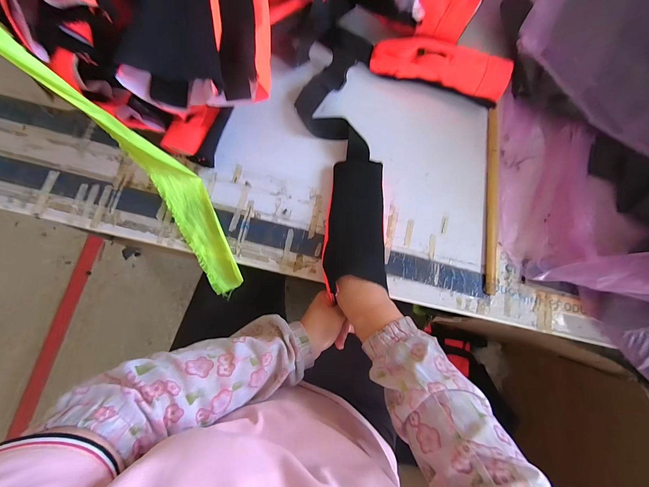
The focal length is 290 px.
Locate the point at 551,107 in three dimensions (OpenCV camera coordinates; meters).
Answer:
(0.397, -0.239, 0.507)

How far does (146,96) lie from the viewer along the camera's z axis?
12.22 inches

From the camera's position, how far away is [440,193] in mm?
477

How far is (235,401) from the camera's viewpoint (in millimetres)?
325

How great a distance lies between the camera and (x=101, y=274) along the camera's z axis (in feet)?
3.646

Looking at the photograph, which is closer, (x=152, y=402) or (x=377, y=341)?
(x=152, y=402)

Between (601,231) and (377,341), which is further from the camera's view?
(601,231)

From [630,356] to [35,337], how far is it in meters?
1.650

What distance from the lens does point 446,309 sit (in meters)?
0.447

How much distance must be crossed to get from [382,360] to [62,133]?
1.895 feet

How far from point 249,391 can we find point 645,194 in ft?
2.172

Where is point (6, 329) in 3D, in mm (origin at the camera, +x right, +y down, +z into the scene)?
(-1147, 310, 1044)

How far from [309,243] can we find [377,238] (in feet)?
0.342

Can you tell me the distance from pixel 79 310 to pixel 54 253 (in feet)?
0.818

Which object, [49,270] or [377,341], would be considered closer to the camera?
[377,341]

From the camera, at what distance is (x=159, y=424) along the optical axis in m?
0.262

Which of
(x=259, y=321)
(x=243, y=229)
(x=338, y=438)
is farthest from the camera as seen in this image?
(x=243, y=229)

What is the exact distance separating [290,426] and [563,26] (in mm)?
729

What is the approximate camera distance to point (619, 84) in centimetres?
42.9

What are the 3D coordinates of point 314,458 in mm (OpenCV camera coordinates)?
(-10, 208, 282)

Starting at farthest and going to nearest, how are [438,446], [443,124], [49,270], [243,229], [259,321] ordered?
[49,270]
[443,124]
[243,229]
[259,321]
[438,446]

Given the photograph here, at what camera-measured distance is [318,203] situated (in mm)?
465

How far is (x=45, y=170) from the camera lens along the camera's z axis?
43.4cm
